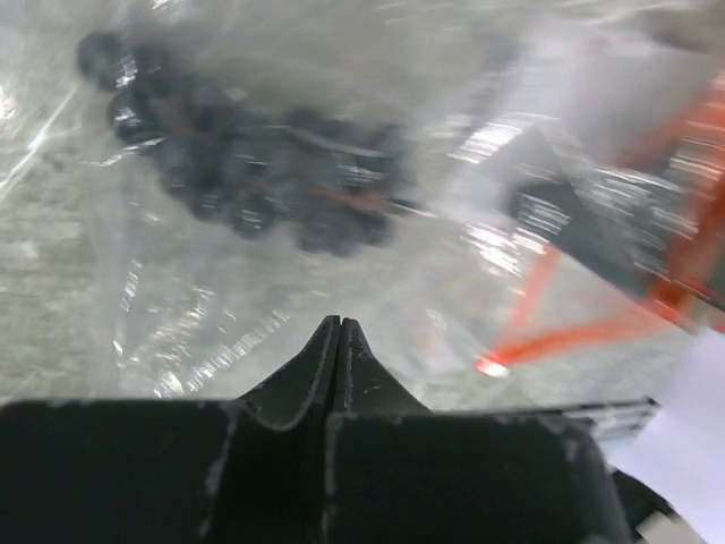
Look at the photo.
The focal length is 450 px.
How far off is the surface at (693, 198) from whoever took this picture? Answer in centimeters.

roughly 19 centimeters

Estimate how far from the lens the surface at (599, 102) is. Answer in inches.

roughly 12 inches

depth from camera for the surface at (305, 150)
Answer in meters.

roughly 0.22 meters

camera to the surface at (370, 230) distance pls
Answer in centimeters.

roughly 26 centimeters

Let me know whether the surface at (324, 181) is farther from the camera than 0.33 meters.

no

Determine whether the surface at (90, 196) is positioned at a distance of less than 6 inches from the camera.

no

